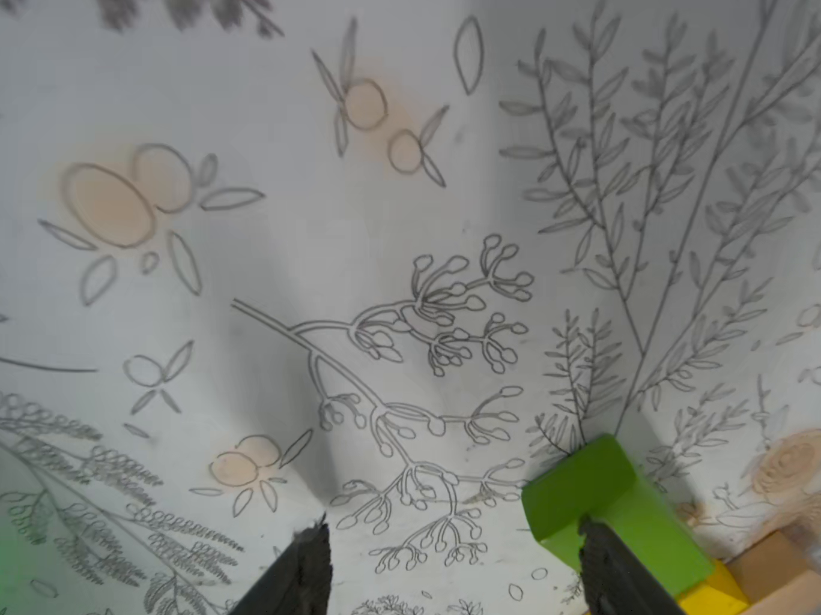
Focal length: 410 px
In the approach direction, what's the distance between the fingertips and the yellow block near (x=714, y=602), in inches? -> 0.8 inches
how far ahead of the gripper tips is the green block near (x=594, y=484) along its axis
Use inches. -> 0.5 inches
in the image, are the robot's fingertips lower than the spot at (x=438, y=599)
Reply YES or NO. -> NO
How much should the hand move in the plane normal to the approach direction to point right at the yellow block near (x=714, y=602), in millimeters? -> 91 millimeters to the right / 57 millimeters down
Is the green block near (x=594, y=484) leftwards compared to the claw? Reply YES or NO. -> NO
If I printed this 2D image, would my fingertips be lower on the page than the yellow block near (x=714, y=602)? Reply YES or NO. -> NO
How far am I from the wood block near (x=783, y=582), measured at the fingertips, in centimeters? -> 13.1 centimeters
